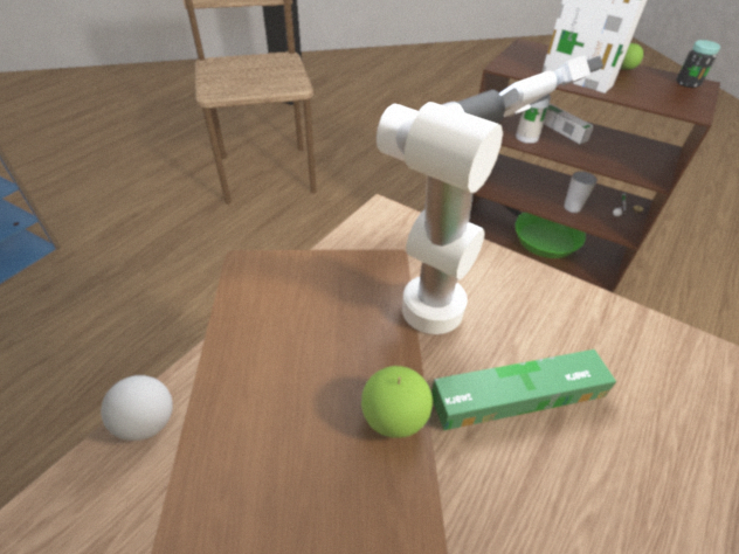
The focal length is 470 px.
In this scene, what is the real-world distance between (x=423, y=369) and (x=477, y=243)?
0.538 feet

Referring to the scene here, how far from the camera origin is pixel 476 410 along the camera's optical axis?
49.6cm

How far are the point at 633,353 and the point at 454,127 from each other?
15.30 inches

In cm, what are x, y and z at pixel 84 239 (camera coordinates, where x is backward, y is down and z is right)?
(-192.5, -15.0, -114.2)

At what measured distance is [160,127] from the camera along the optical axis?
258.0 centimetres

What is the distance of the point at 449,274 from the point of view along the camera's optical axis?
0.54 metres

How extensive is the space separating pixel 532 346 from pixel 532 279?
0.410 ft

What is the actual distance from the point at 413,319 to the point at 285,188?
172.5 centimetres

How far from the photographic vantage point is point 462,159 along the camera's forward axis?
416 millimetres

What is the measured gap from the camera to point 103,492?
0.46 metres

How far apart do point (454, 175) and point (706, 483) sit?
0.41 m

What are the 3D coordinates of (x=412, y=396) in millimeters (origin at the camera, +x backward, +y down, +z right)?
(-468, 121, 43)

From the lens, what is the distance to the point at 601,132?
1.47m

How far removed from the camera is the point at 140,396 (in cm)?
46.5

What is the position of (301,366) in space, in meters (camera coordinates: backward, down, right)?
(-0.570, 0.109, -0.082)

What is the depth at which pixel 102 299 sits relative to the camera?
5.553ft

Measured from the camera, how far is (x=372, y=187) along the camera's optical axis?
7.322 ft

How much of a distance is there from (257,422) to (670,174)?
1.31 metres
